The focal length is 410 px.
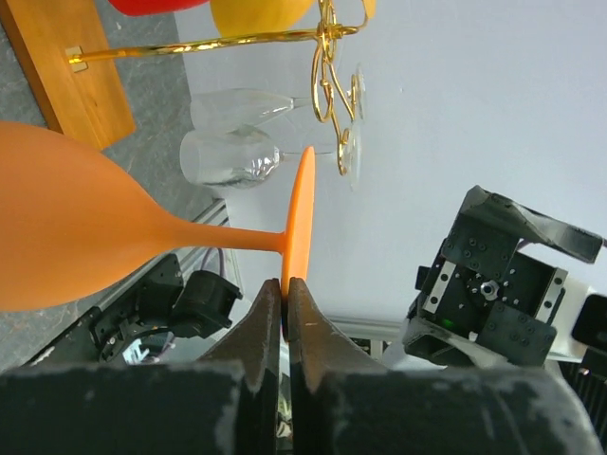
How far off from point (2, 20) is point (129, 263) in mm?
400

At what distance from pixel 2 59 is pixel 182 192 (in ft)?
1.129

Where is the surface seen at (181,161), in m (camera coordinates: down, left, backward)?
(-0.071, 0.132, -0.441)

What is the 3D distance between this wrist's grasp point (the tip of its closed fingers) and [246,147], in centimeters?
28.3

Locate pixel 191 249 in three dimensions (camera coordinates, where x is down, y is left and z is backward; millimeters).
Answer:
(41, 208, -750)

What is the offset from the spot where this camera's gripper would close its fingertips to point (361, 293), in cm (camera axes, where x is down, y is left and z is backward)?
(12.1, -12.8, -72.2)

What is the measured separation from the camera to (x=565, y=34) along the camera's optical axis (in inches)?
23.03

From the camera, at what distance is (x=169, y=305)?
57.4 cm

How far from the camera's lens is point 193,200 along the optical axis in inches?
29.57

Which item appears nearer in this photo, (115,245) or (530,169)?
(115,245)

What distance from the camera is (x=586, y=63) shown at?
59.3cm

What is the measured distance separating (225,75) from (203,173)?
1.220 ft

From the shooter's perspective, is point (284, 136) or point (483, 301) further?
point (284, 136)

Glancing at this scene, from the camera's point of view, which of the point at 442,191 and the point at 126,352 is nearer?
the point at 126,352

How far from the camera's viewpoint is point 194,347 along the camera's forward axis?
76.3 cm

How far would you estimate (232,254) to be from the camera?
911 millimetres

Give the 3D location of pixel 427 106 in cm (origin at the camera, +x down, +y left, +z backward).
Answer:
(-19.8, -20.2, -67.5)

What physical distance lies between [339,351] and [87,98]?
1.675 ft

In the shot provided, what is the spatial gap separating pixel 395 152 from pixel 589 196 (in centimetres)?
31.6

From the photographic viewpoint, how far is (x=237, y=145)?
16.11 inches

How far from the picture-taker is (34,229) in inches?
5.32

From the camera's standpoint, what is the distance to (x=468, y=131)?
2.215ft

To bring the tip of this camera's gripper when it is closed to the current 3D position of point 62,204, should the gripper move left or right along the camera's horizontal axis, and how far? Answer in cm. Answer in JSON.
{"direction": "left", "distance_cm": 7.8}

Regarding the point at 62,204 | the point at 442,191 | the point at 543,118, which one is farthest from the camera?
the point at 442,191

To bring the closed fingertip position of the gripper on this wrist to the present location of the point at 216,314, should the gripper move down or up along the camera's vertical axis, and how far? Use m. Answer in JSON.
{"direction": "down", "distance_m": 0.098}

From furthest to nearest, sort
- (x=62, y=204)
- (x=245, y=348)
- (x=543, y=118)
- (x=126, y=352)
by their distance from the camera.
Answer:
(x=543, y=118), (x=126, y=352), (x=62, y=204), (x=245, y=348)

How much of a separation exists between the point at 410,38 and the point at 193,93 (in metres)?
0.380
